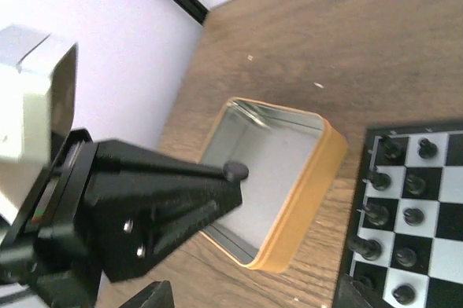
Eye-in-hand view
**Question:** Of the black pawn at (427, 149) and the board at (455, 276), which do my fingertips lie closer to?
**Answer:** the board

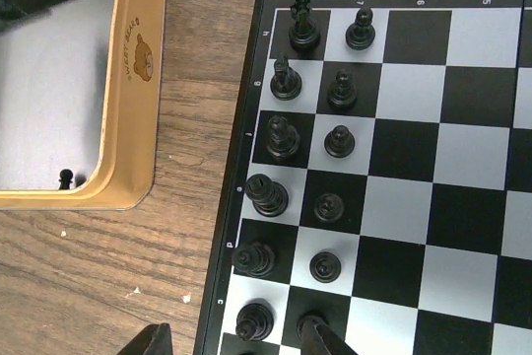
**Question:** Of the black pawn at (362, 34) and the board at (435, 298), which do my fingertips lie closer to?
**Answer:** the board

